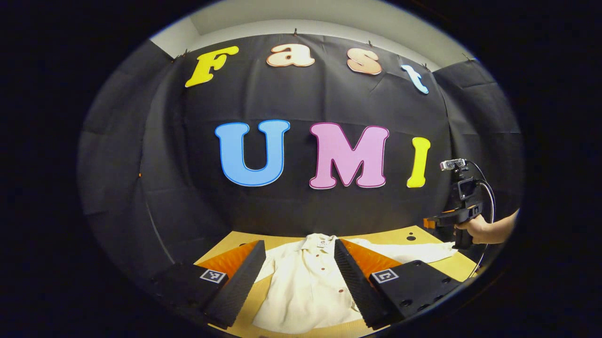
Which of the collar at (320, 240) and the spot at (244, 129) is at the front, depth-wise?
the spot at (244, 129)
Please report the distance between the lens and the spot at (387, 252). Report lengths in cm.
~49.1 cm
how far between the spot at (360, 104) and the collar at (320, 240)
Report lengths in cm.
~76.5 cm
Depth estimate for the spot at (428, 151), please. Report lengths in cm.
~59.4 cm
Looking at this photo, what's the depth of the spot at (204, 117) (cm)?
~59.0 cm
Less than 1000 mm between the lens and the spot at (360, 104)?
yes
